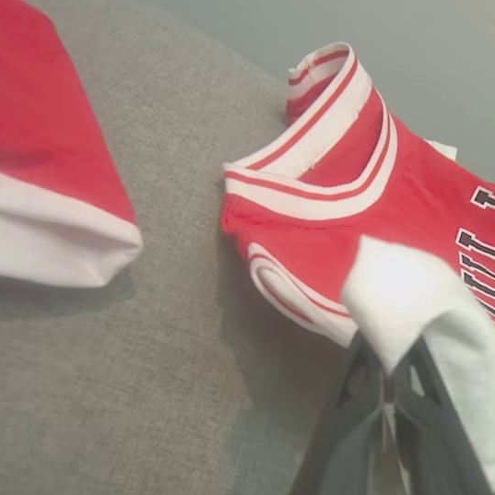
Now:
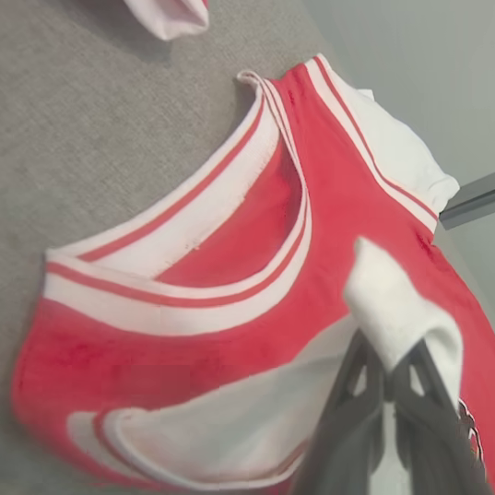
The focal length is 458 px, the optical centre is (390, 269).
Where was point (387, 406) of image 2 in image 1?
on the gripper
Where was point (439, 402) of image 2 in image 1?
on the gripper
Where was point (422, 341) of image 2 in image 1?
on the gripper
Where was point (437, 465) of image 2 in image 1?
on the gripper
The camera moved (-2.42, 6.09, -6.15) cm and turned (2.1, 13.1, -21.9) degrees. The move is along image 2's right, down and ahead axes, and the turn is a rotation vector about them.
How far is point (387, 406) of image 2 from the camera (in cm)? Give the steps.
Same point in image 1: it moves with the camera, so can't triangulate
Depth ≈ 8.3 cm
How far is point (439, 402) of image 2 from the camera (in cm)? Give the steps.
Same point in image 1: it moves with the camera, so can't triangulate
Depth ≈ 8.2 cm
